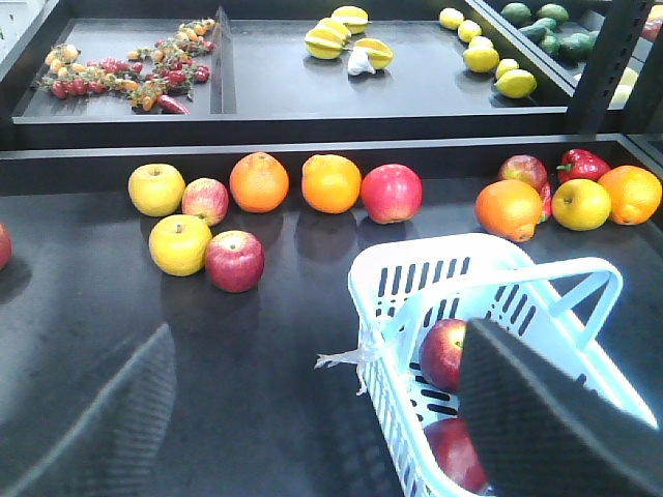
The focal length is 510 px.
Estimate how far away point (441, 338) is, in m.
0.555
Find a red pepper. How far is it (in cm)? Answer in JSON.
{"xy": [581, 163], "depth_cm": 86.1}
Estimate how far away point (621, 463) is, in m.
0.067
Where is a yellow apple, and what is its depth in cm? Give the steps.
Location: (157, 185)
Edges: (128, 189), (183, 189)
Size in pixels = 183 - 128 = 55 px
True size: about 7.8 cm
Depth = focal length * true size / size in pixels = 510 * 7.8 / 55 = 72.3 cm
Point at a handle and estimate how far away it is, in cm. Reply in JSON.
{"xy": [604, 274], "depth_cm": 42.3}
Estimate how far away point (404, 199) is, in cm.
75.4
